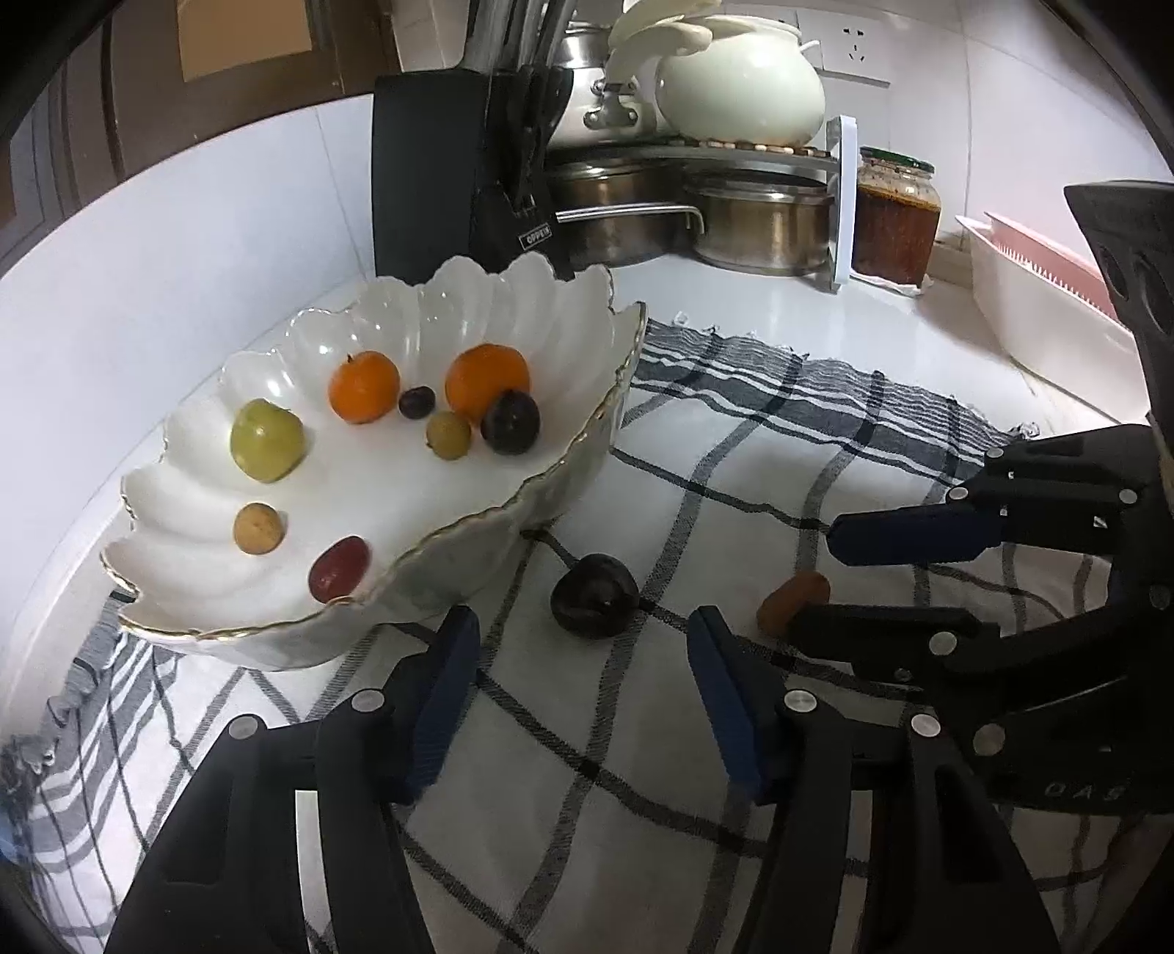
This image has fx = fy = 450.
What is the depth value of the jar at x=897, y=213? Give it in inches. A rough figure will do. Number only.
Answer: 11
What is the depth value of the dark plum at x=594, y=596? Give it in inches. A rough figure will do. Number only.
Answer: 6
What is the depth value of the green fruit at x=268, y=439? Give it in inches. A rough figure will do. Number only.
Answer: 8
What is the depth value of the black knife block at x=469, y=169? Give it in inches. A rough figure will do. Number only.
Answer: 9
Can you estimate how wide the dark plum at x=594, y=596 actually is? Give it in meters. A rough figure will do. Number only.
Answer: 0.03
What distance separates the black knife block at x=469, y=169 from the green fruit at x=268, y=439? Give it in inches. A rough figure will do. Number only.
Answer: 8
